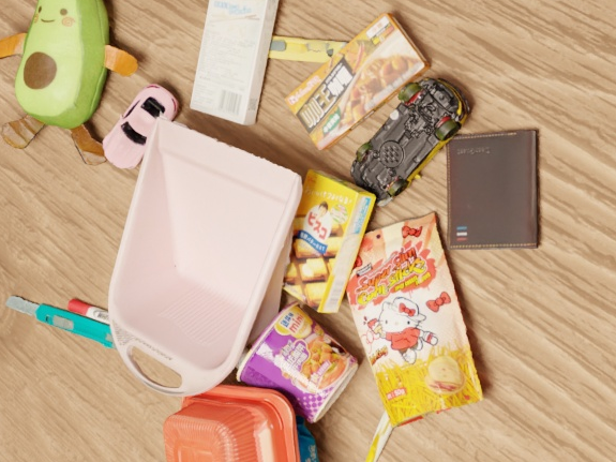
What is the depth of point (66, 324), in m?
1.290
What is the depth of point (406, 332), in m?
1.008
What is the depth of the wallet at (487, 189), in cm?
102.0
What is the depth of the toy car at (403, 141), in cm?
105.2
